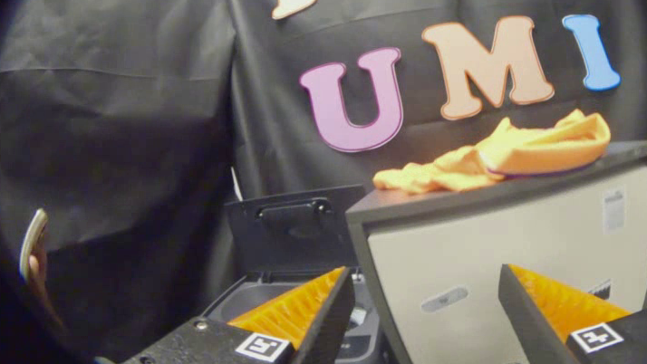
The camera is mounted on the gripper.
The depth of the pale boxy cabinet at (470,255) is 10.0 in.
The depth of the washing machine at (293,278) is 26.1 in.
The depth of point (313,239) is 24.2 in.
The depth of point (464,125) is 26.4 in.
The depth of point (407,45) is 27.1 in.
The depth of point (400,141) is 29.3 in.
